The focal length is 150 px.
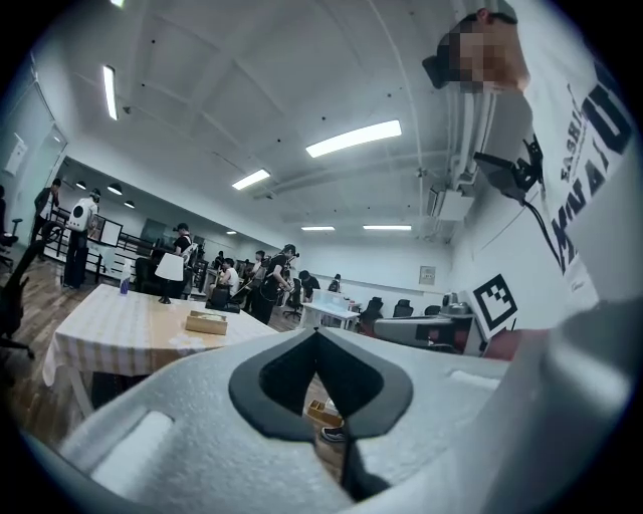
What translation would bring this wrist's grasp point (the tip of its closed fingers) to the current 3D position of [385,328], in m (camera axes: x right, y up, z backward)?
(0.083, -0.047, -0.076)

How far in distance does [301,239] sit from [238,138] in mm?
4472

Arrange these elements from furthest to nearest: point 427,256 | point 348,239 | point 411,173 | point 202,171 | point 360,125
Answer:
point 348,239 → point 427,256 → point 202,171 → point 411,173 → point 360,125

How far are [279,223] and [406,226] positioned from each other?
4.288 metres

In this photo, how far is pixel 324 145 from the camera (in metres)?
1.689

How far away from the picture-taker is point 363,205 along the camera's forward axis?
13.027 feet

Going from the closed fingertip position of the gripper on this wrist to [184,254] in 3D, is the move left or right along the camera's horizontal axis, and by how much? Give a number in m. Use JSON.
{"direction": "left", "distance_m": 2.127}

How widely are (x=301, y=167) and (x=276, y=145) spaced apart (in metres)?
0.752

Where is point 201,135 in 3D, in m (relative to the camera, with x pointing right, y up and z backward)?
(-2.652, 2.734, -2.368)

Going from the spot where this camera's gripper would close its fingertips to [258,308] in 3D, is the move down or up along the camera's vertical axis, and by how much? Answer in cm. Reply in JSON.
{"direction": "down", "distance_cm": 74.5}

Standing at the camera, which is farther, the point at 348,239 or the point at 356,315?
the point at 348,239

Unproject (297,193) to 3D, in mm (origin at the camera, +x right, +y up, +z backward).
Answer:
(-594, 1776, -4125)

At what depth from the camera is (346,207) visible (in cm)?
429.8

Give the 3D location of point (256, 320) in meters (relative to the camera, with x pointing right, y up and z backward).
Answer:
(-0.526, -0.555, -1.179)

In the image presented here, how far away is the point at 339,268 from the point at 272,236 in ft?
8.741

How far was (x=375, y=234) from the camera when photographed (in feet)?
16.109

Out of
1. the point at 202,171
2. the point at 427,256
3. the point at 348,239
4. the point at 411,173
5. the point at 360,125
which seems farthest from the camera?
the point at 348,239

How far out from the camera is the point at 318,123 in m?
2.106

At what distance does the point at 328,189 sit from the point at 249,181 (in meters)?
1.920

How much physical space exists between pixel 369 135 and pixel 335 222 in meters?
3.427

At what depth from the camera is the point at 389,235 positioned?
4.744m

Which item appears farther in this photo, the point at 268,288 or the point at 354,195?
the point at 354,195

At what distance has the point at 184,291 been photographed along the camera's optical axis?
134.3cm

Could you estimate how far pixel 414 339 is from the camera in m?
0.160

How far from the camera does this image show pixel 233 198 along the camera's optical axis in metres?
4.046

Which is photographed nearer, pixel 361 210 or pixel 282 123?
pixel 282 123

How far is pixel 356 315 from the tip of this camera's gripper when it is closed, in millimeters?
2568
